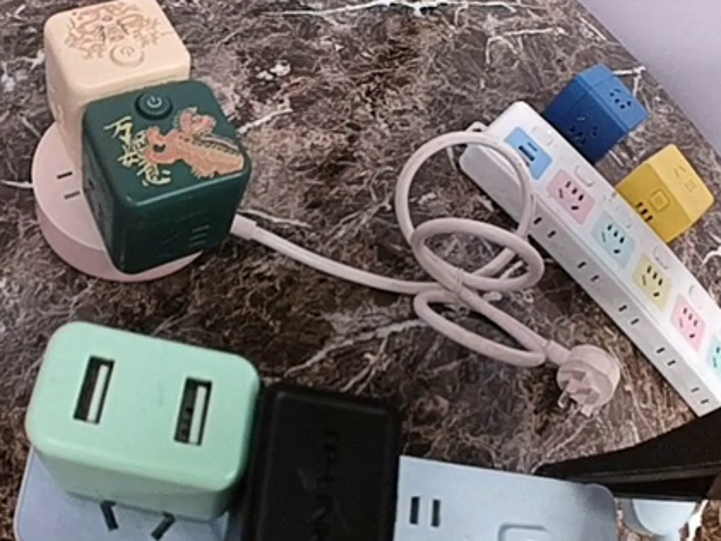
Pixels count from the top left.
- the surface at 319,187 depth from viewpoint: 0.344m
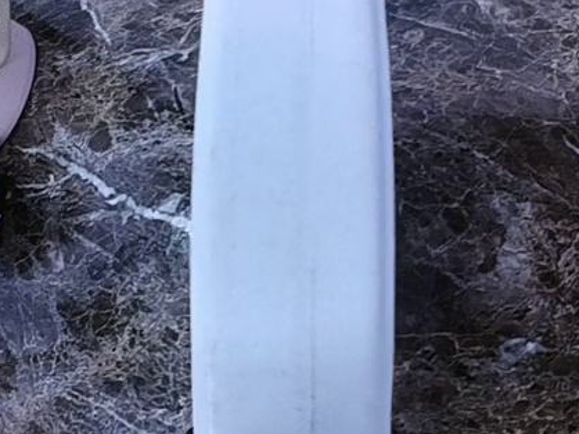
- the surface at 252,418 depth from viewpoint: 0.064m
